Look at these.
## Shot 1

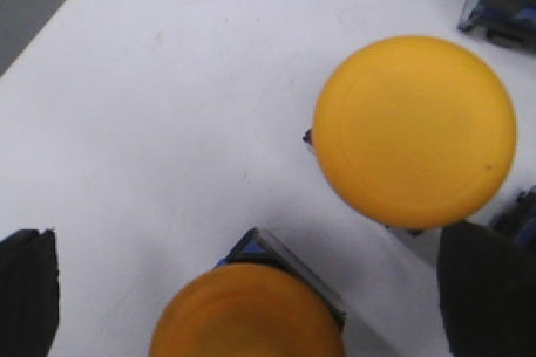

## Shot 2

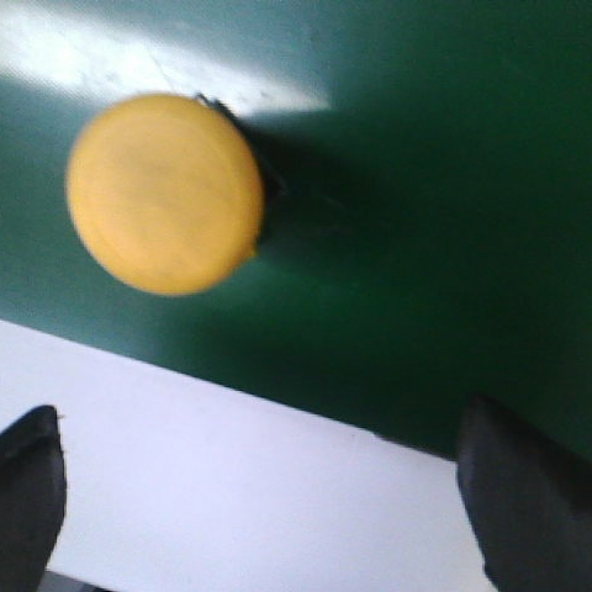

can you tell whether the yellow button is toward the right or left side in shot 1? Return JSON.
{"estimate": "right"}
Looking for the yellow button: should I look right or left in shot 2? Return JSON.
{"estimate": "left"}
